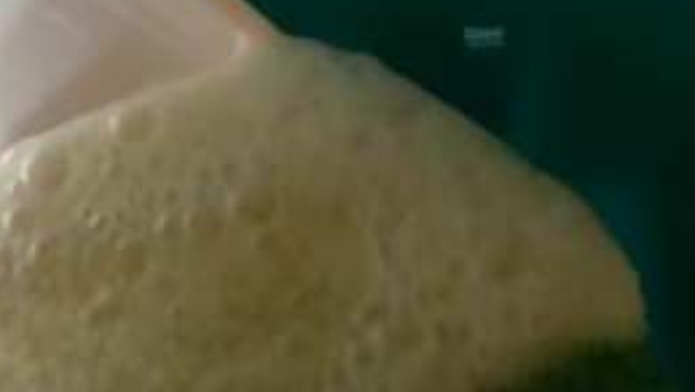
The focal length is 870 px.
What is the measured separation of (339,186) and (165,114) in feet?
0.045

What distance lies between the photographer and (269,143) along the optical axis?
6.3 centimetres

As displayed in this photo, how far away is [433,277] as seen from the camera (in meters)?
0.061

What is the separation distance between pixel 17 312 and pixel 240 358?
0.055ft

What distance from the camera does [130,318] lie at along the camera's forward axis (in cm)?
6.2

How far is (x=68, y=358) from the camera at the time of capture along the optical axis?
0.062 metres

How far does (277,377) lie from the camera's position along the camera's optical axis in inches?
2.36

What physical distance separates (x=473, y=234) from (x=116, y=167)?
0.085 feet

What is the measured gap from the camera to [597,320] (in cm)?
6.2

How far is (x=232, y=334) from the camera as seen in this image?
61mm

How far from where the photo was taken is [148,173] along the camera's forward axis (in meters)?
0.063

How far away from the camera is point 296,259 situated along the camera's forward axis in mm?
61

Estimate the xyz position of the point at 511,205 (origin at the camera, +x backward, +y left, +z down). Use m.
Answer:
(-0.063, -0.012, 0.001)

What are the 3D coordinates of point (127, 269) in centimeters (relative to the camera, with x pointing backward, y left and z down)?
(-6.2, 1.5, 0.5)

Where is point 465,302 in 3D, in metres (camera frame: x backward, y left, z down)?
(-0.061, -0.008, 0.007)
